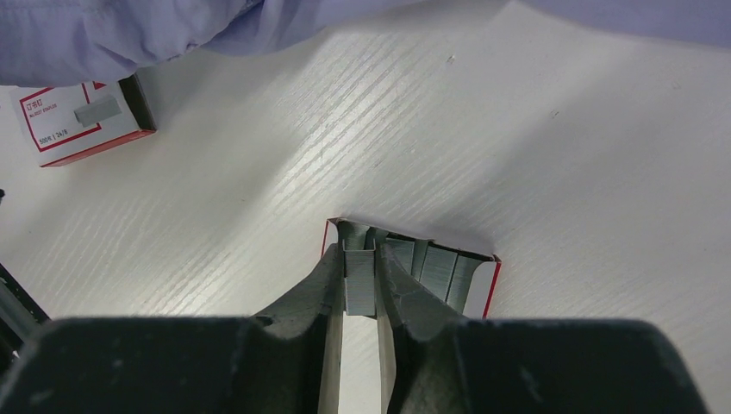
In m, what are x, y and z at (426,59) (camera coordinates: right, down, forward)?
(0.024, -0.058, 0.145)

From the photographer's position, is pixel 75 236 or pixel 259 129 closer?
pixel 259 129

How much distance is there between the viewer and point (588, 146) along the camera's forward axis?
0.14 m

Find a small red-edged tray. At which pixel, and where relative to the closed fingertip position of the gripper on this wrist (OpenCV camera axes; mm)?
(491, 289), offset (53, 16, 1)

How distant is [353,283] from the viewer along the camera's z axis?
5.90 inches

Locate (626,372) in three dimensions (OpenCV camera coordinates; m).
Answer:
(0.022, 0.014, 0.032)

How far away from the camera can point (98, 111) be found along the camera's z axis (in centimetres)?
17.3

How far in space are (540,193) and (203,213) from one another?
6.08 inches

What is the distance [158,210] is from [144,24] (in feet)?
0.36

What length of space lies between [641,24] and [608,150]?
4.2 cm

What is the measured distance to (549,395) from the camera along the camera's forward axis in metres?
0.03

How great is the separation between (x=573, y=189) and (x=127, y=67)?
0.529 ft

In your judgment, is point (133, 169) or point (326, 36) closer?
point (326, 36)

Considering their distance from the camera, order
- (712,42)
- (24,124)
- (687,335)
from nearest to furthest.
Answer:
(712,42) → (687,335) → (24,124)

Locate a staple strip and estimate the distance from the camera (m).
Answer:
(360, 291), 0.153 m

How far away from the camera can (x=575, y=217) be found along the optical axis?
5.66 inches

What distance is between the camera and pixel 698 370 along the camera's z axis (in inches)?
5.68

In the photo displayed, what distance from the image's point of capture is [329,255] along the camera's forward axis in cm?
12.7

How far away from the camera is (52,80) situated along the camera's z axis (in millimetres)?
120
